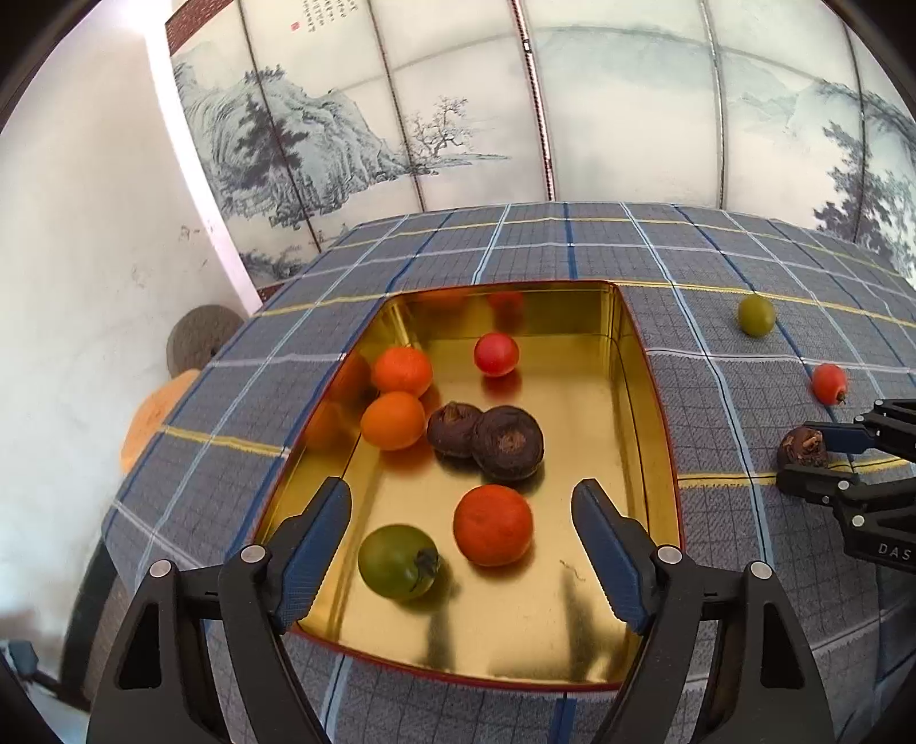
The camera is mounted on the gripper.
A shout from the camera bounces off each object. Which of the red tomato at (494, 349) or the green fruit at (399, 559) sends its echo back slower?
Options: the green fruit | the red tomato
Answer: the red tomato
With only the camera's flash as light, would the red tomato at (494, 349) receive less flash light than the green fruit at (399, 559)?
Options: no | yes
Answer: yes
